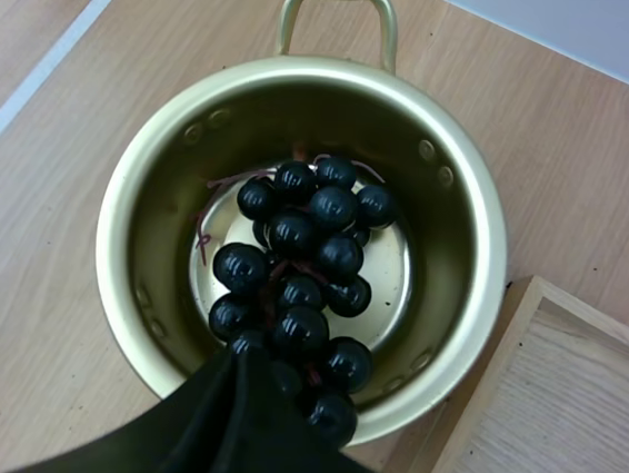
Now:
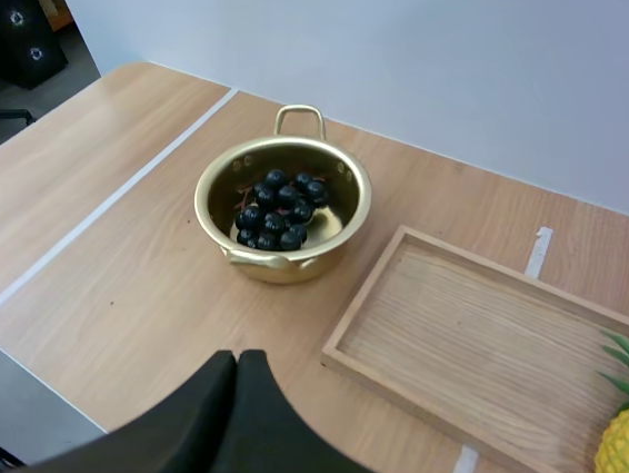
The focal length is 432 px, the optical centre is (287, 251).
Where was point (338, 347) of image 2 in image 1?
out of view
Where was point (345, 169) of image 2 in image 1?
[437, 158]
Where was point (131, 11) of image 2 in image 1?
out of view
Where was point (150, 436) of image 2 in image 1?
on the gripper
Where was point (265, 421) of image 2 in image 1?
on the gripper
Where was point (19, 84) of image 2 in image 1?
out of view
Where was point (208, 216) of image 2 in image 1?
[127, 304]
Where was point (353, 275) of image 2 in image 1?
hidden
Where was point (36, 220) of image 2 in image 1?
out of view
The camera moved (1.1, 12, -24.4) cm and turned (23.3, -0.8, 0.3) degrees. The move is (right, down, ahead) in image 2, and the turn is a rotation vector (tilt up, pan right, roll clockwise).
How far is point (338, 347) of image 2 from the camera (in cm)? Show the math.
In image 1: out of view, so can't triangulate
Depth ≈ 37.0 cm
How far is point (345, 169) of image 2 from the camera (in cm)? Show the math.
In image 1: (437, 158)
Lens distortion: small
With the camera's turn undone = (437, 158) rotated by (-23.3, 0.8, -0.3) degrees = (443, 335)
Parallax in y = 335 - 169 = 166 px
Pixels from centre = 335 - 251 = 84 px
Depth = (focal length · move down - pixels from centre · move ahead) / parallax = (432 · 12 - 84 · (-24.4)) / 166 = (5184 - (-2049.6)) / 166 = 7233.6 / 166 = 43.6 cm
